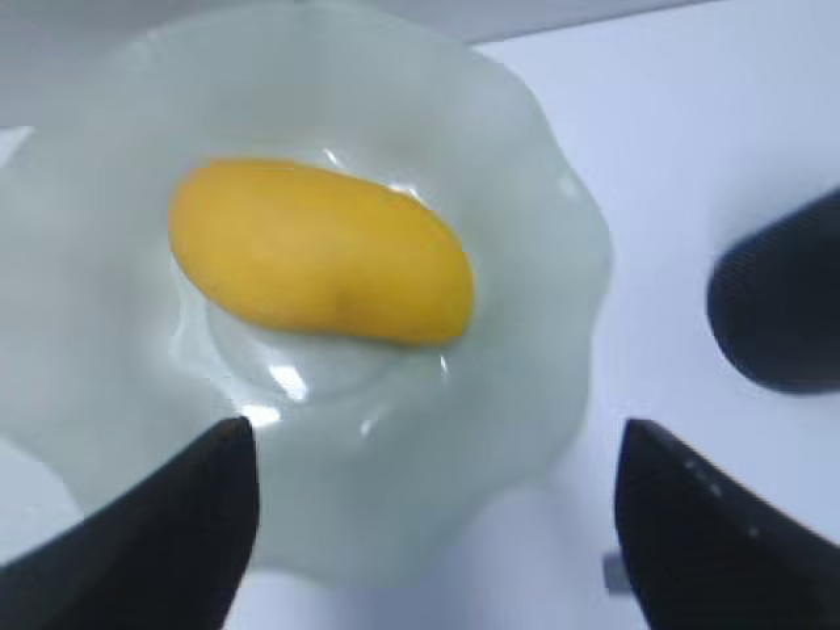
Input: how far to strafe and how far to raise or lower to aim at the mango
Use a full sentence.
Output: The end effector points straight at the mango after shifting 4 centimeters to the left and 1 centimeter up.
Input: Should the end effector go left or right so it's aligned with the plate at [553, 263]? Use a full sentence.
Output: Relative to the end effector, the plate falls on the right.
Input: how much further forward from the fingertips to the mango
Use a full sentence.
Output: Looking down the gripper's axis, the fingertips are behind the mango by 10 centimeters.
